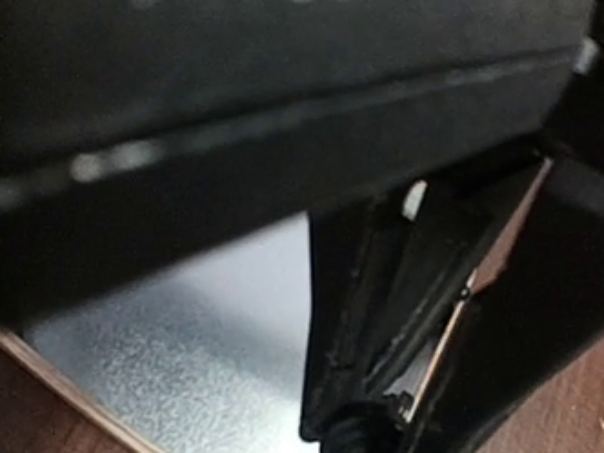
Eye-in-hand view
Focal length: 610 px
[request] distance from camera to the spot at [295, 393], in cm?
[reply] The camera is 22.7 cm from the spot at [295, 393].
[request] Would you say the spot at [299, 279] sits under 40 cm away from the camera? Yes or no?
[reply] yes
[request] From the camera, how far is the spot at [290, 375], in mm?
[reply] The depth is 230 mm.
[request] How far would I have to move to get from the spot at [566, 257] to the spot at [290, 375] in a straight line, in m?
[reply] Roughly 0.172 m in a straight line.
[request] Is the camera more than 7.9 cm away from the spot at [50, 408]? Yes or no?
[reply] yes
